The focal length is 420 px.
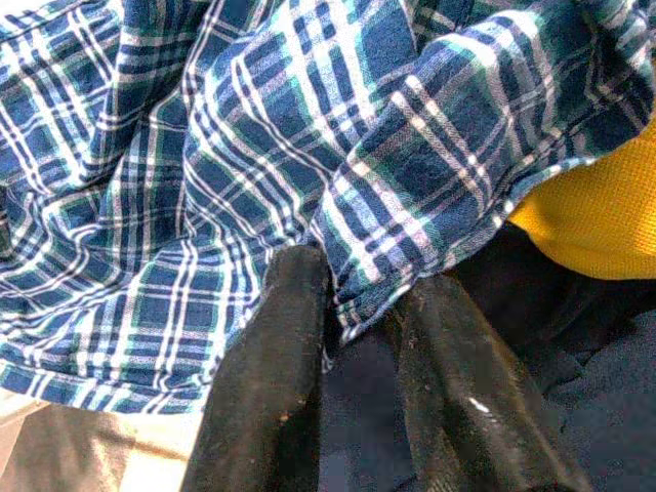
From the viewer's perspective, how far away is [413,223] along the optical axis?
7.7cm

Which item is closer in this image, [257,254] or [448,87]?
[448,87]

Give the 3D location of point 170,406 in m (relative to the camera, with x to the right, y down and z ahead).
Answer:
(-0.043, 0.043, 0.111)

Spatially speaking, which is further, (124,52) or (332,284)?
(124,52)

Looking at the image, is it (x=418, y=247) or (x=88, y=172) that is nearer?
(x=418, y=247)

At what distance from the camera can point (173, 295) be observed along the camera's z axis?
0.122m

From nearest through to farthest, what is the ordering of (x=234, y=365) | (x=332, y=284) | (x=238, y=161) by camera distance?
(x=234, y=365)
(x=332, y=284)
(x=238, y=161)

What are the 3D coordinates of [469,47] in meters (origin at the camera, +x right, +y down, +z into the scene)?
(0.022, -0.032, 0.067)

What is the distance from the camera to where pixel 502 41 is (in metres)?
0.068

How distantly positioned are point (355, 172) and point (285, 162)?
0.031 metres

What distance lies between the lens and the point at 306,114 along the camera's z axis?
0.095m

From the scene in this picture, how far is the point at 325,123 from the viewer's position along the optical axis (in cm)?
9.4

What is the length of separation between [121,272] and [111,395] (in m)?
0.046

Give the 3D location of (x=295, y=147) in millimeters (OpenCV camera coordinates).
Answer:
(-9, -24, 100)

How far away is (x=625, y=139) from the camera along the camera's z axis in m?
0.076

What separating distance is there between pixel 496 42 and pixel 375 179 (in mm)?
30

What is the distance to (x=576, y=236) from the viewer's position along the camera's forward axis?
9.0 centimetres

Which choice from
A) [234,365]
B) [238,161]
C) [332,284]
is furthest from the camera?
[238,161]

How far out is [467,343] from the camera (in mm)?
63

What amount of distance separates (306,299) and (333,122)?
0.044 metres

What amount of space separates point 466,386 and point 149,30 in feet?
0.370

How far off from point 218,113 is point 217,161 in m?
0.014

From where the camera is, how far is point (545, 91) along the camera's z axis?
0.243ft
